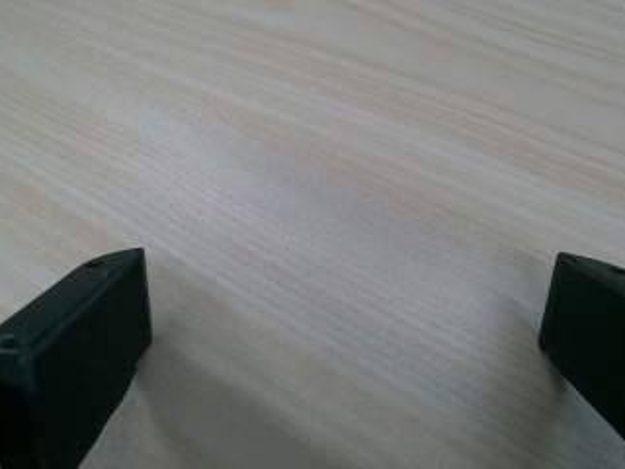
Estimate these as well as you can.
What's the z-distance of the spot at pixel (301,131) from the camera? Answer: approximately 12.9 cm
Work out how far the spot at pixel (465,22) is from the camera's viewpoint. Answer: approximately 15.3 cm
Compute the depth of the spot at pixel (389,317) in camera coordinates. Answer: approximately 10.4 cm
Can you tell how far the spot at pixel (502,161) is from the camera? Answer: approximately 12.5 cm
